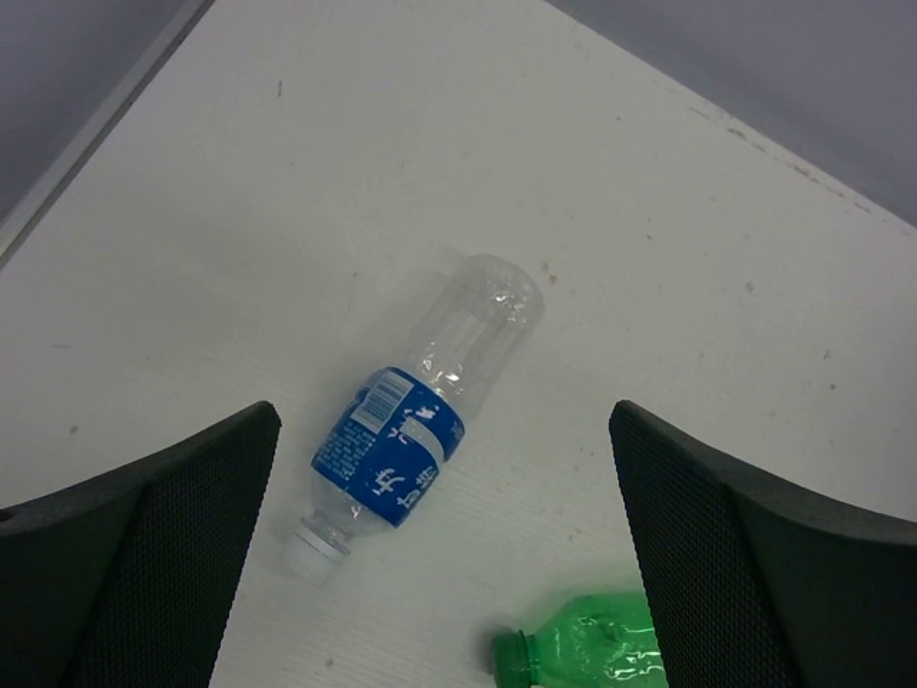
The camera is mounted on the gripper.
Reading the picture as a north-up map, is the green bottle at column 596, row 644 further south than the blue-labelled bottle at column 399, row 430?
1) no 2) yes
2) yes

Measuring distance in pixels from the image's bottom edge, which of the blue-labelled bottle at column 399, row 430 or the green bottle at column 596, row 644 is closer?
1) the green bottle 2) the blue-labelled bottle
1) the green bottle

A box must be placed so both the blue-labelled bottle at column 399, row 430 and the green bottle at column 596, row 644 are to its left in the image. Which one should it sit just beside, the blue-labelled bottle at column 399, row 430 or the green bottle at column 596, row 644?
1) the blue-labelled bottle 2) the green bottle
2) the green bottle

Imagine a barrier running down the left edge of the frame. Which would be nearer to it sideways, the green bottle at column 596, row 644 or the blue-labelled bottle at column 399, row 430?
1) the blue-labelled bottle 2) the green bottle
1) the blue-labelled bottle

